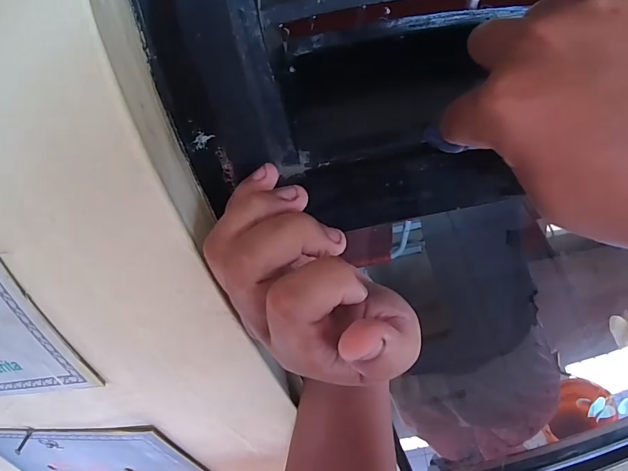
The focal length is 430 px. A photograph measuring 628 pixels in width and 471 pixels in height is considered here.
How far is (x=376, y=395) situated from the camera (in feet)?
0.818

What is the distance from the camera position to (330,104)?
0.223 m

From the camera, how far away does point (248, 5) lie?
17.2cm

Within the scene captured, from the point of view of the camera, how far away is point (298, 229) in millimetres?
162

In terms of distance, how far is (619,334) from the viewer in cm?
47.6

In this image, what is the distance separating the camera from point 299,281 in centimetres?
15.1

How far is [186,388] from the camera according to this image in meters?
0.271

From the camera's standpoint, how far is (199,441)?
332 millimetres
